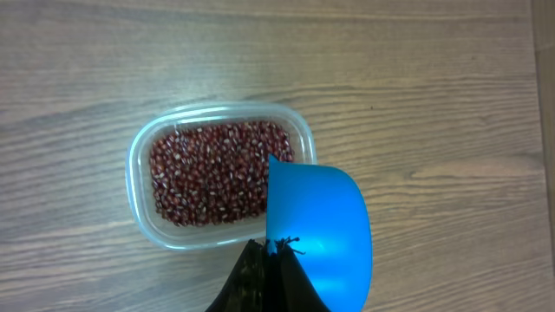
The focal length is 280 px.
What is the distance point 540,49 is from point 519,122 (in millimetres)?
118

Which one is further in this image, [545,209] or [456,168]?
[545,209]

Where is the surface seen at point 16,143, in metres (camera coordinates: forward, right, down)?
(0.257, -0.239, -0.010)

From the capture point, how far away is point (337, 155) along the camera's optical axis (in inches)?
13.61

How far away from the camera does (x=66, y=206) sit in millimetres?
268

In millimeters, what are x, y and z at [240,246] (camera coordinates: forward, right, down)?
(314, -38, 103)

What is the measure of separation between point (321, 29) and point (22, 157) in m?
0.34

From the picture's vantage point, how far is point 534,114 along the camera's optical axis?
1.434ft

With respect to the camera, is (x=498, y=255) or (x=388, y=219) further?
(x=498, y=255)

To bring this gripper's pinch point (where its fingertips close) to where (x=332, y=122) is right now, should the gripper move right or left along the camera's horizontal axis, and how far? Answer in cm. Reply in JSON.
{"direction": "right", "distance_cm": 7.1}

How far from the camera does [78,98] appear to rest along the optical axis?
0.888 ft

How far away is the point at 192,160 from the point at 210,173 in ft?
0.07

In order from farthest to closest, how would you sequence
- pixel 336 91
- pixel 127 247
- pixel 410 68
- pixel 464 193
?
pixel 464 193 > pixel 410 68 > pixel 336 91 > pixel 127 247

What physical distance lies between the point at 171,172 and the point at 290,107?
5.98 inches

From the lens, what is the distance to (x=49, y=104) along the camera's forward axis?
264 millimetres

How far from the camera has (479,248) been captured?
40.7 centimetres

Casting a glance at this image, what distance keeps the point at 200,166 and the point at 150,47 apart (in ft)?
0.46

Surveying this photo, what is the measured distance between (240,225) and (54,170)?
0.610ft

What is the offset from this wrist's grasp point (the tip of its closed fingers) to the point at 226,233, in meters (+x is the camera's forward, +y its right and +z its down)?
(0.160, -0.043, 0.037)

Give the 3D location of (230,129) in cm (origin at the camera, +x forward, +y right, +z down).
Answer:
(26.5, -4.2, -2.3)

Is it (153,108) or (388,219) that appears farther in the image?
(388,219)

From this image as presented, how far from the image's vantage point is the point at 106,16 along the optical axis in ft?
0.91

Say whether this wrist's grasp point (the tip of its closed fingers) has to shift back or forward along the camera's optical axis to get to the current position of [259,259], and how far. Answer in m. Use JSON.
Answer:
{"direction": "back", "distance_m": 0.018}

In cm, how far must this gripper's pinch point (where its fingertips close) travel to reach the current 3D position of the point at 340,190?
3.6

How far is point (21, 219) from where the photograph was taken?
259 mm

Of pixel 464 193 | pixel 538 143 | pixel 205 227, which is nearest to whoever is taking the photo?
pixel 205 227

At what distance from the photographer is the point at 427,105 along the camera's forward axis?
383 mm
